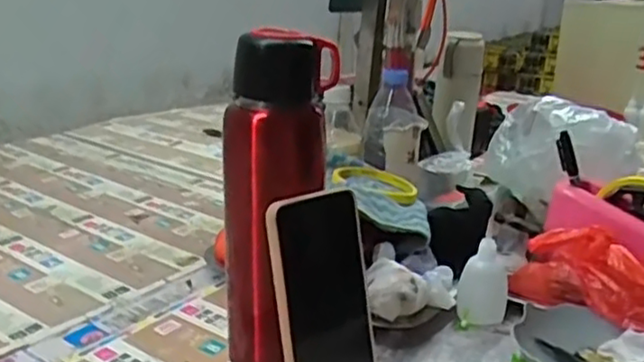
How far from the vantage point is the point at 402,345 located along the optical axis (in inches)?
22.83

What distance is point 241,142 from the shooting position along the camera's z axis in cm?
48.3

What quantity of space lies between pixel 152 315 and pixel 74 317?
0.070 metres

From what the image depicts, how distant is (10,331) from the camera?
0.586 metres

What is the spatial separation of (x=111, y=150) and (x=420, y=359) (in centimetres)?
73.7

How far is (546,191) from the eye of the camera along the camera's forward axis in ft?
2.327

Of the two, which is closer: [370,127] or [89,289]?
[89,289]

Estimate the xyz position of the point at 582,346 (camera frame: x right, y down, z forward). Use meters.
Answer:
(0.218, 0.138, 0.547)

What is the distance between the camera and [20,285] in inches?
26.29

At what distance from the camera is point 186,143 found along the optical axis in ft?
3.780

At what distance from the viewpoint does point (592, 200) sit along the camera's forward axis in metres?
0.656

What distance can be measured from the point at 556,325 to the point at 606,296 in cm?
4.9

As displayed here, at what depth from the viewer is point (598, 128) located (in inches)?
26.75

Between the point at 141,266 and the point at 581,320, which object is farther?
the point at 141,266

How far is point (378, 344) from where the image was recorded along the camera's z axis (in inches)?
22.41

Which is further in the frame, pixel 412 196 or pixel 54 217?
pixel 54 217

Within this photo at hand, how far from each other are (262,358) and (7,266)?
349 millimetres

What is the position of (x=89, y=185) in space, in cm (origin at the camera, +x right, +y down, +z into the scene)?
(-33.4, 0.7, 95.3)

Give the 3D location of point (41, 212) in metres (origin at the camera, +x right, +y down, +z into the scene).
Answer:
(-0.358, 0.040, 0.843)

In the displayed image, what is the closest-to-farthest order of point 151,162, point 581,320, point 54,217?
point 581,320 → point 54,217 → point 151,162

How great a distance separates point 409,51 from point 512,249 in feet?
0.932

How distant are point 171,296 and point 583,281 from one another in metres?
0.386

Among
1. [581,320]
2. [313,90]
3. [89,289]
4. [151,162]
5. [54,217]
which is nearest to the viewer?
[313,90]
